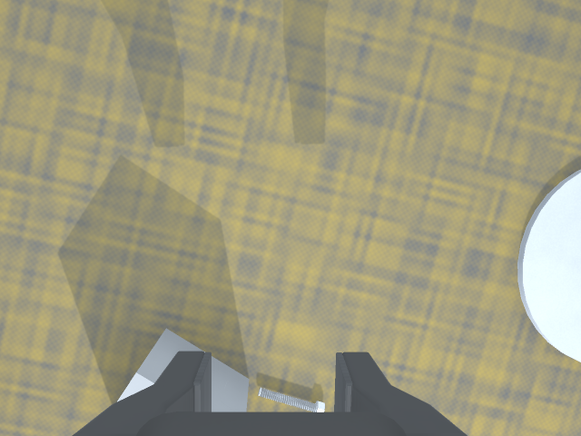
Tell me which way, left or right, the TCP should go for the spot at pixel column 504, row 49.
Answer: right
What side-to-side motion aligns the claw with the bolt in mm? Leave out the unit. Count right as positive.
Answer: 8
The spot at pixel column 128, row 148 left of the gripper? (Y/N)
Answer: Y.
